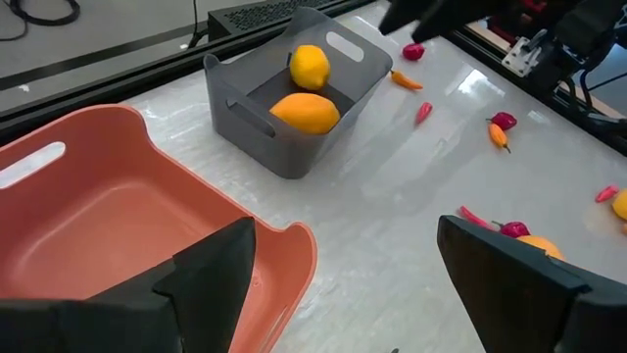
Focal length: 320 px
Which is closer to where the photo was taken from, the spot at x=114, y=271 or the spot at x=243, y=130?
Answer: The spot at x=114, y=271.
How far is the spot at x=424, y=79 located from the spot at x=83, y=50?
Answer: About 171.4 cm.
How far away does the spot at x=83, y=50 sit from the point where this was shot?
Answer: About 152.9 cm.
